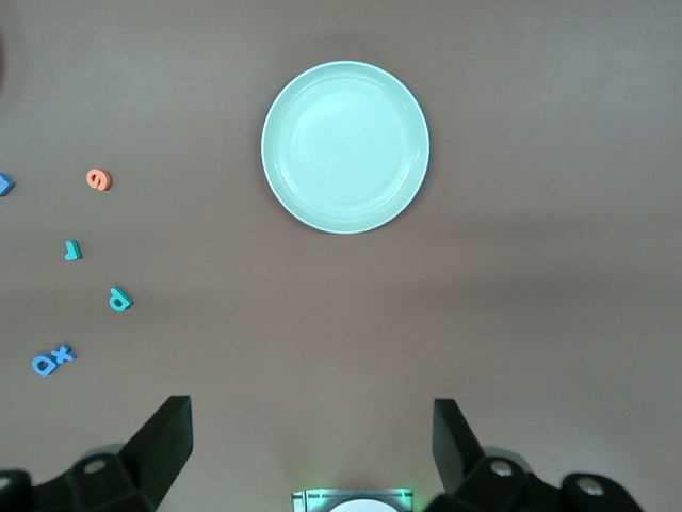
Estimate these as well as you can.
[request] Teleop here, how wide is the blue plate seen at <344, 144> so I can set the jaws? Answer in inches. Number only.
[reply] 7.7
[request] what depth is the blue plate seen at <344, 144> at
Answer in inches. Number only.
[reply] 19.8
